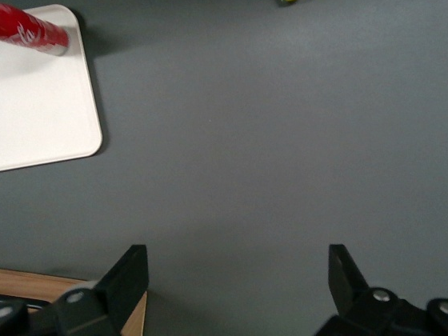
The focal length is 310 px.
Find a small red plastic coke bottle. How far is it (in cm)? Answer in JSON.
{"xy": [16, 27], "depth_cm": 41.2}
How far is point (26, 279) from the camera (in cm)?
55.3
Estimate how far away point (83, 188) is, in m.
0.560
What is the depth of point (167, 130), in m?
0.549
